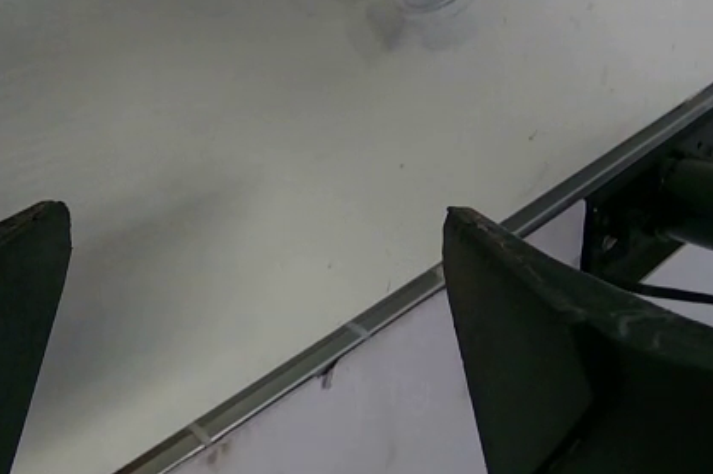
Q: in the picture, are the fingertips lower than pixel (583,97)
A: Yes.
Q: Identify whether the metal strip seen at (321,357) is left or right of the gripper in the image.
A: Right.
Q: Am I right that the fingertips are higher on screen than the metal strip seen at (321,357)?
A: Yes.
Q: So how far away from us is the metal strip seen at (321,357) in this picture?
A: 32.3 centimetres.
